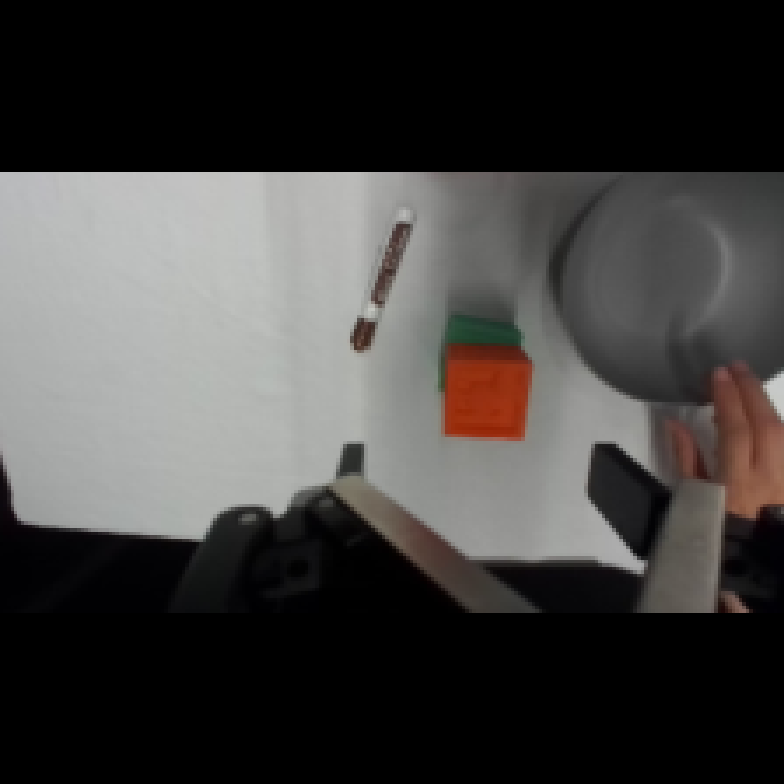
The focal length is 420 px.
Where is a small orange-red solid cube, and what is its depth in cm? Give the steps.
Position in the image: (488, 386)
Opposite edges: (446, 393), (526, 393)
Span in the image = 526 - 446 = 80 px
Actual span: about 5.4 cm
Depth = focal length * actual span / span in the image = 420 * 5.4 / 80 = 28.4 cm
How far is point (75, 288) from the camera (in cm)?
40.3
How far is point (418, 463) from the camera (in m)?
0.41
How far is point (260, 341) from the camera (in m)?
0.40
